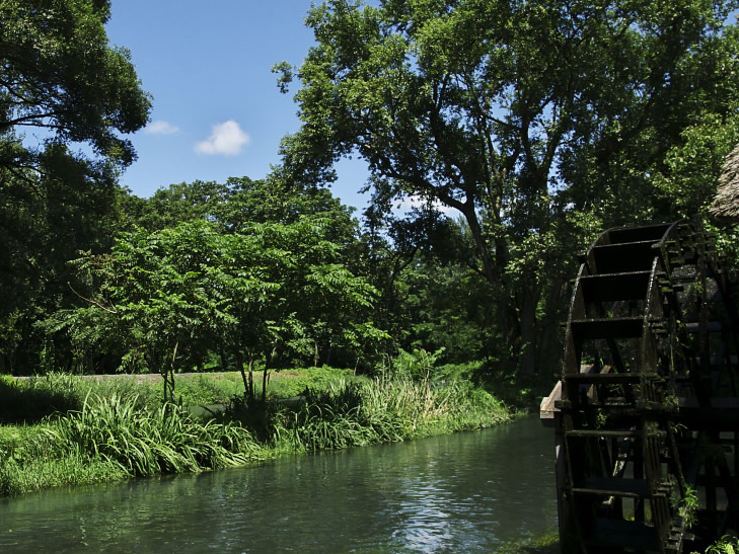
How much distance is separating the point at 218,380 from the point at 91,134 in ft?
42.0

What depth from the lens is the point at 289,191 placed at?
113 feet

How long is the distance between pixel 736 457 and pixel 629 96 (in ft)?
66.1

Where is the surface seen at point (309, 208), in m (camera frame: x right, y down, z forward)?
(-2.97, -3.41, 37.69)

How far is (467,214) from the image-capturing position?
3159cm

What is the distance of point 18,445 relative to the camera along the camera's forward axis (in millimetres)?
14244

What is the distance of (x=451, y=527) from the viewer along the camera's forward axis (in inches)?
440

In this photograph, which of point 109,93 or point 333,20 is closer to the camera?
point 109,93

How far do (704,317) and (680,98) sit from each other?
61.8 ft

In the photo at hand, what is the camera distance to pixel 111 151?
60.9ft

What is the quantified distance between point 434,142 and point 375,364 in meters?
10.3

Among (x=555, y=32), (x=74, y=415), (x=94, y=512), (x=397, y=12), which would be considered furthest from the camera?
(x=397, y=12)

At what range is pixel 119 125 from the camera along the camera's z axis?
18.7 m

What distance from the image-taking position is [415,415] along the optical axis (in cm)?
2266

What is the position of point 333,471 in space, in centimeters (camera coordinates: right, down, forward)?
(-77, 406, 1608)

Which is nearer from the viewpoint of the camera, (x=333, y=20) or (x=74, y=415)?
(x=74, y=415)

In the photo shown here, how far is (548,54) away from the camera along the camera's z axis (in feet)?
90.0

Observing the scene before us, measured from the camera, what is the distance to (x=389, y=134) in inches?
1148

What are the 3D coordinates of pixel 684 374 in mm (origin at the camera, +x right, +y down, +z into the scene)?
(4487, 1385, 11334)

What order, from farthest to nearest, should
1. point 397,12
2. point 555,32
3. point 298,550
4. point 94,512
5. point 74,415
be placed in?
point 397,12, point 555,32, point 74,415, point 94,512, point 298,550

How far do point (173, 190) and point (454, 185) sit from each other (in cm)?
2297

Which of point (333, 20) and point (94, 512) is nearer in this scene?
point (94, 512)

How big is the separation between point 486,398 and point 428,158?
31.4 ft
